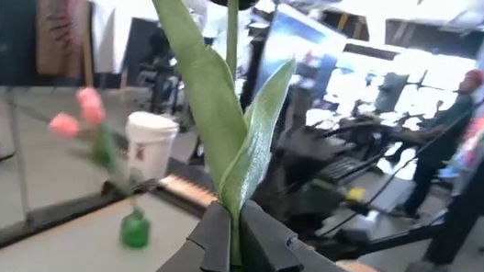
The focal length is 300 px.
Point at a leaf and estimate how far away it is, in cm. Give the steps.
Location: (217, 111)
Endpoints: (187, 94), (231, 80)
Size in pixels = √((231 - 187)² + (94 - 80)²) = 46 px
True size ≈ 1.6 cm
Distance = focal length × true size / size in pixels = 300 × 1.6 / 46 = 10.4 cm
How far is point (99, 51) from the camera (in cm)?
564.0
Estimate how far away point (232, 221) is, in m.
0.089
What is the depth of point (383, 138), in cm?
321.7
